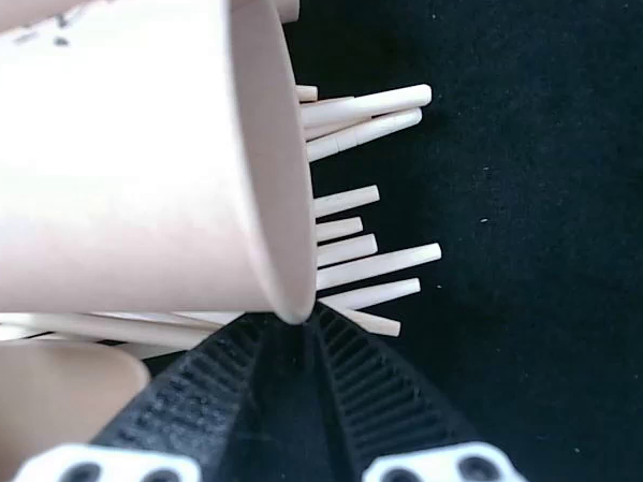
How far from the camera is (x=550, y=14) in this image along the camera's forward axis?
0.490 ft

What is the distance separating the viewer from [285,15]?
157 millimetres

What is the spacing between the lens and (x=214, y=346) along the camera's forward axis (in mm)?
110

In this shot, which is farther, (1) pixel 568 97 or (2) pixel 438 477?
(1) pixel 568 97

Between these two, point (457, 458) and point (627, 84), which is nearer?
point (457, 458)

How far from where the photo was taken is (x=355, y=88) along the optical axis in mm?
156

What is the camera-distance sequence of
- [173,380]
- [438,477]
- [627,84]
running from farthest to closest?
[627,84] → [173,380] → [438,477]

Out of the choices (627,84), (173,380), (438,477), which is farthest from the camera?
(627,84)

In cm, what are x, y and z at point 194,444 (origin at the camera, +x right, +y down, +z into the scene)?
(-2.2, 3.5, 8.5)

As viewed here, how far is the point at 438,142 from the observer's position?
15.4 cm

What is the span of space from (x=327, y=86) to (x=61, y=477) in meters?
0.126

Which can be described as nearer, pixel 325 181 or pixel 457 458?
pixel 457 458

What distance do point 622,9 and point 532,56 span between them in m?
0.029

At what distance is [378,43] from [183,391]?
11.9 centimetres

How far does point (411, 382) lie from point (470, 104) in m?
0.094

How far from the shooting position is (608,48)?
0.147 meters

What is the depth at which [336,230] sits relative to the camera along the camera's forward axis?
154mm

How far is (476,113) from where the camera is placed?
0.153 m

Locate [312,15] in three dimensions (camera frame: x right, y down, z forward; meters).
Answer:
(-0.003, -0.073, 0.158)

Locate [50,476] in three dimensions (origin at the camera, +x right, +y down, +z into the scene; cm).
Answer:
(-4.2, 3.6, 7.5)

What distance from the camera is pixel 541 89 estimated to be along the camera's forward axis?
0.493 feet
